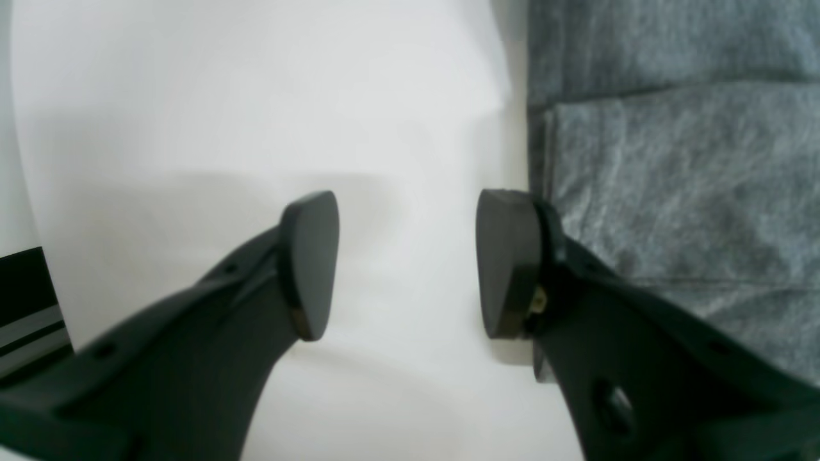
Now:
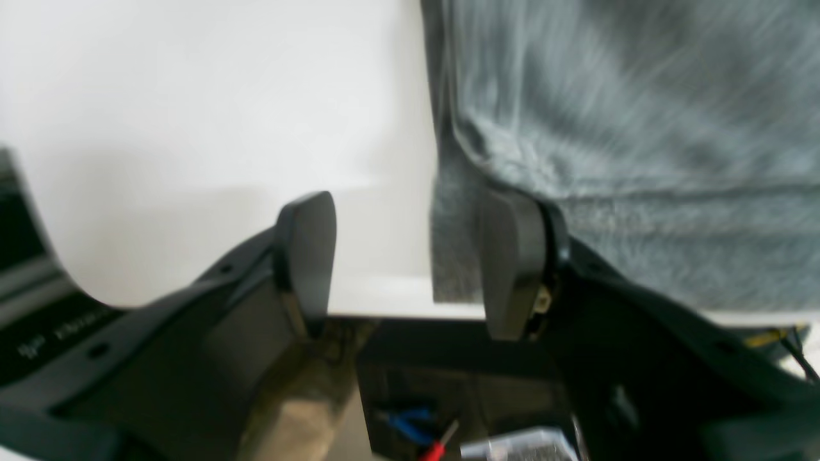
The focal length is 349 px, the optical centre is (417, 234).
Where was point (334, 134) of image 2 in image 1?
[392, 380]
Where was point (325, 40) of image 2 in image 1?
[395, 316]
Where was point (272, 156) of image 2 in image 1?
[331, 380]
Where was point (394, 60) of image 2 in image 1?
[453, 345]
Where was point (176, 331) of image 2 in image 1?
on the gripper
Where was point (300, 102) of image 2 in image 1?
[364, 350]
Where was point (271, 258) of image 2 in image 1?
on the gripper
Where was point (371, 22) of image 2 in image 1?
[437, 317]
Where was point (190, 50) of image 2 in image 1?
hidden
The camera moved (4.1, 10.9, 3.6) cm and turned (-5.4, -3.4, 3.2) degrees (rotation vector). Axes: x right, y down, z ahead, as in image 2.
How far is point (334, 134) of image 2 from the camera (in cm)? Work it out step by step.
Same point in image 1: (392, 380)
Lens distortion: small
Corrected for the turn = (392, 380) rotated by (5.4, 3.4, -3.2) degrees = (420, 343)
Shift in y = 343 − 134 = 209 px
Pixels from centre = 343 − 234 = 109 px
Depth = (focal length × move down − pixels from centre × move ahead) / shift = (349 × 10.9 − 109 × 3.6) / 209 = (3804.1 − 392.4) / 209 = 3411.7 / 209 = 16.3 cm
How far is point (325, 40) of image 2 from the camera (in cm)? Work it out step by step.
Same point in image 1: (395, 316)
Lens distortion: small
Corrected for the turn = (395, 316) rotated by (5.4, 3.4, -3.2) degrees = (420, 282)
Shift in y = 282 − 40 = 242 px
Pixels from centre = 282 − 234 = 48 px
Depth = (focal length × move down − pixels from centre × move ahead) / shift = (349 × 10.9 − 48 × 3.6) / 242 = (3804.1 − 172.8) / 242 = 3631.3 / 242 = 15.0 cm
